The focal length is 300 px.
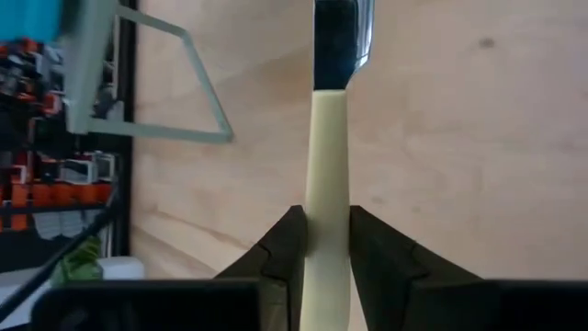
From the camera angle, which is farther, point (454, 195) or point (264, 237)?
point (454, 195)

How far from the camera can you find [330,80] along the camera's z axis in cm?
9.5

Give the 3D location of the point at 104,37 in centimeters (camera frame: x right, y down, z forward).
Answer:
(-13.0, -8.9, 20.0)

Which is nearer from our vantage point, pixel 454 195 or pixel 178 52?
pixel 454 195

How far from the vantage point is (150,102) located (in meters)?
0.59

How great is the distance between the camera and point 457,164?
17.5cm

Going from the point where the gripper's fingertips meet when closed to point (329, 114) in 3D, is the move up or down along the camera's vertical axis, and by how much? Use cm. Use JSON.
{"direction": "up", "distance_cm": 3.5}

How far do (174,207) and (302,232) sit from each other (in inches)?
17.22

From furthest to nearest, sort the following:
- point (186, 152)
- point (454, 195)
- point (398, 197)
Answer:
point (186, 152) → point (398, 197) → point (454, 195)

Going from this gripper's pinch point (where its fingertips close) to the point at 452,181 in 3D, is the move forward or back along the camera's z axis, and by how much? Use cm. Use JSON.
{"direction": "forward", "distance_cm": 6.9}

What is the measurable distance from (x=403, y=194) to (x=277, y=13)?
0.734ft

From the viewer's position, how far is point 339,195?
9.5 cm

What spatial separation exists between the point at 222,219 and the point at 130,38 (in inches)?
21.29

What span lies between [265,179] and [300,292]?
22.7 centimetres

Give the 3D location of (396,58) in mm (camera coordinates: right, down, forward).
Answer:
(70, -76, 206)

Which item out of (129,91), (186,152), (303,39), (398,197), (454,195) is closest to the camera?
(454,195)

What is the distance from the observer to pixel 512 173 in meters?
0.16

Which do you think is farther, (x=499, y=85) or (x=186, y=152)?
(x=186, y=152)

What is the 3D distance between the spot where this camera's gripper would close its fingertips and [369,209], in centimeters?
11.8

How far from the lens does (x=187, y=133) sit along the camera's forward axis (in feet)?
1.01

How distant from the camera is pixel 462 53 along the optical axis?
0.18 m

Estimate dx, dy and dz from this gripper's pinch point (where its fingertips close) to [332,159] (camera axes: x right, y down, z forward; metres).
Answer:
(0.001, -0.021, -0.014)

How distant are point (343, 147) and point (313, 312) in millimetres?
53

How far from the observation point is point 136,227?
0.62 metres

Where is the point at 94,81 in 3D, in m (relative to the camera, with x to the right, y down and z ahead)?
(-0.150, -0.064, 0.219)

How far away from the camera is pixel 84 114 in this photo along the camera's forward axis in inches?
9.33

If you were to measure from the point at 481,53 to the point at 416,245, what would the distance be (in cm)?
14.9
